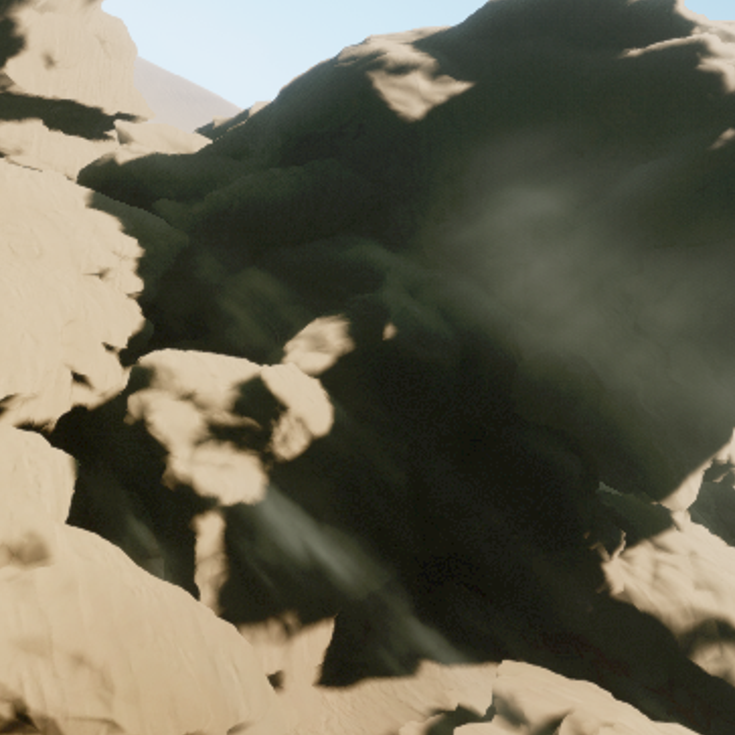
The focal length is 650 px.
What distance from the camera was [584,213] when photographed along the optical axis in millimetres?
41566

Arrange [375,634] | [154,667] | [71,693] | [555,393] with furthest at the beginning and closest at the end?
[555,393] > [375,634] > [154,667] > [71,693]

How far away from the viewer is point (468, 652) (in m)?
35.1

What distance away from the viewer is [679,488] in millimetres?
36927

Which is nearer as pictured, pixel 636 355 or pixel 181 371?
pixel 181 371

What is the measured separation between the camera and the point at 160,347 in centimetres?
3970

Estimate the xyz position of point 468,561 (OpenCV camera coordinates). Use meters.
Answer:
(4.57, 9.29, 33.34)

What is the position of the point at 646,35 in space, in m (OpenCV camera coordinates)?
(19.29, -23.64, 48.12)

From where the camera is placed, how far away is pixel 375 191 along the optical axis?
45211 millimetres

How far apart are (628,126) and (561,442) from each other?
73.7 feet

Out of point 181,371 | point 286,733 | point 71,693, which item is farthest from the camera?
point 181,371

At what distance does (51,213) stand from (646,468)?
36.4 m

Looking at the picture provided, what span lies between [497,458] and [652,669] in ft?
45.0

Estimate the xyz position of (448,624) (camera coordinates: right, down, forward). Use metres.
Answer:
(3.78, 13.02, 35.24)

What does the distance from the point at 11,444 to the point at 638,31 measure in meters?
49.2

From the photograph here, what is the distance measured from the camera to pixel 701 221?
38239 millimetres

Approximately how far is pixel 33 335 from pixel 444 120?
3048 cm

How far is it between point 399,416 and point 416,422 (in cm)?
109

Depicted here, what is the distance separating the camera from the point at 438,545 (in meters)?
32.0

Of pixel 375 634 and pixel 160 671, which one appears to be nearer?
pixel 160 671

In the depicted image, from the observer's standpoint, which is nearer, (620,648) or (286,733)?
(286,733)

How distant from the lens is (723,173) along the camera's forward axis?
124 ft

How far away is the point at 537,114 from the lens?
45.7 metres
